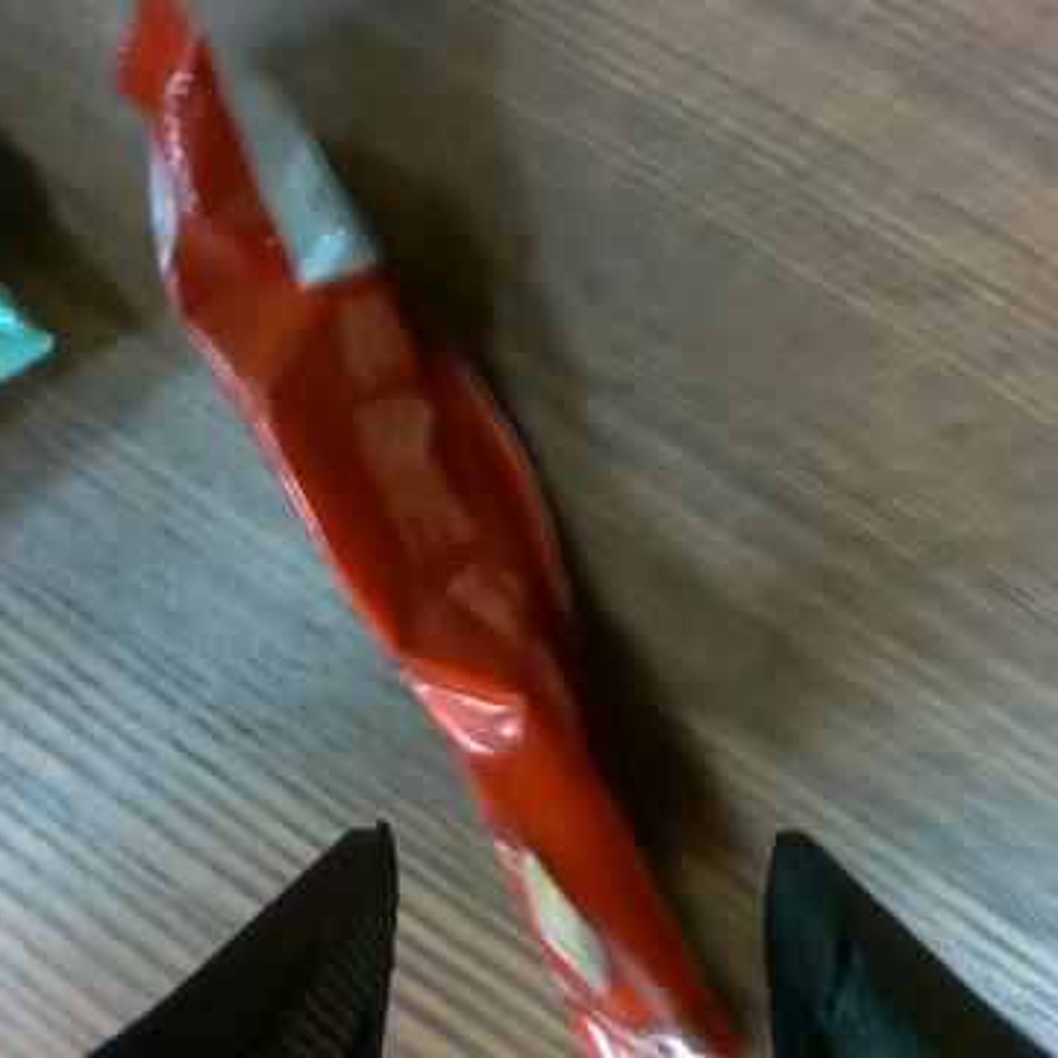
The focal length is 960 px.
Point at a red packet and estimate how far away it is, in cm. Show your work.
Position in the image: (383, 436)
Edge pixels: (341, 580), (531, 474)
Apparent size = √((531 - 341)² + (580 - 474)²) = 218 px
Actual size ≈ 2.3 cm
Depth = focal length · actual size / apparent size = 960 · 2.3 / 218 = 10.1 cm
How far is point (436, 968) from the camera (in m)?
0.13
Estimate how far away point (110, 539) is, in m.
0.13
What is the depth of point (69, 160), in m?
0.11
